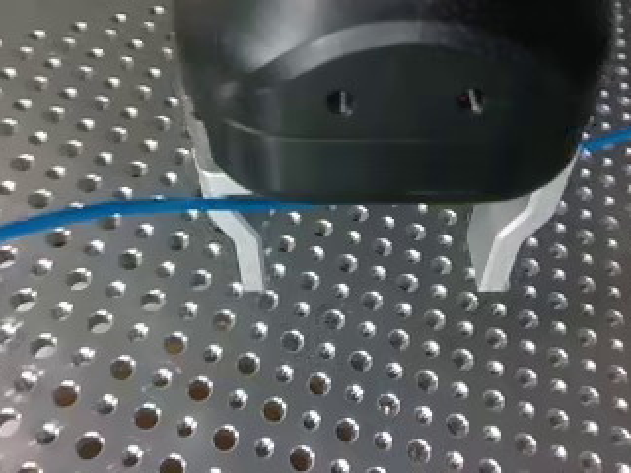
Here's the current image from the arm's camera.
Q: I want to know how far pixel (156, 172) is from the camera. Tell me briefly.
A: The distance between the lens and pixel (156, 172) is 10.4 inches.
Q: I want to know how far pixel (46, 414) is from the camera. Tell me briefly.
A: The distance between the lens and pixel (46, 414) is 8.0 inches.
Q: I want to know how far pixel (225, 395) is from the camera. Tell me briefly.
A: The distance between the lens and pixel (225, 395) is 8.6 inches.
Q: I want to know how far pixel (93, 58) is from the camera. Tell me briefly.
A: The distance between the lens and pixel (93, 58) is 11.4 inches.
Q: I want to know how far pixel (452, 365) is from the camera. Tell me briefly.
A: The distance between the lens and pixel (452, 365) is 9.6 inches.
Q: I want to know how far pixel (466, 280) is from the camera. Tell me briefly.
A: The distance between the lens and pixel (466, 280) is 10.5 inches.
